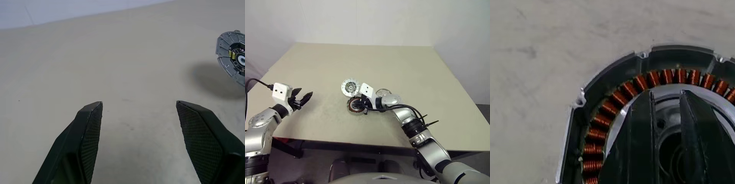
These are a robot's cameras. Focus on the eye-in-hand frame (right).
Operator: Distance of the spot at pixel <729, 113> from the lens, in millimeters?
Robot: About 98 mm.
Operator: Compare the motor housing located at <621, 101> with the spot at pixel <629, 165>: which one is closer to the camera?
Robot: The spot at pixel <629, 165> is nearer.
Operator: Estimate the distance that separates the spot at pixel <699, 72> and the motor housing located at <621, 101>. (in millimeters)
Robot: Straight line: 30 mm.
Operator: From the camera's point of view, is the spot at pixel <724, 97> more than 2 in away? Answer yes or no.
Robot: Yes
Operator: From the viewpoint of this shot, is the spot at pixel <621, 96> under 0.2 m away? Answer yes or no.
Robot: Yes
